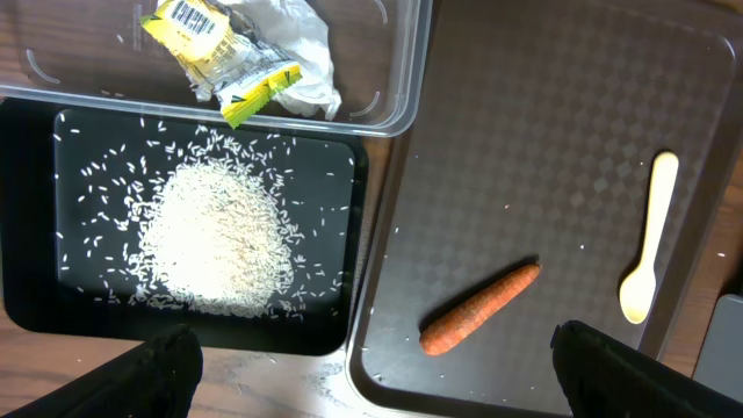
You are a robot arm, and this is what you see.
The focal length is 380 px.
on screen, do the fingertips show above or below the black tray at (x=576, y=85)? below
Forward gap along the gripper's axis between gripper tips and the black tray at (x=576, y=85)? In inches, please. 10.7 inches
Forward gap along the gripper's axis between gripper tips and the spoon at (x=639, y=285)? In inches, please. 8.6 inches
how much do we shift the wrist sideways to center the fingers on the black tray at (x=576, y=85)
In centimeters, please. 17.7 centimeters to the right
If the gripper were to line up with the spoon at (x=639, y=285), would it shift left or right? right
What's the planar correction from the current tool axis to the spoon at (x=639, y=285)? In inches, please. 9.9 inches to the right / 5.9 inches down
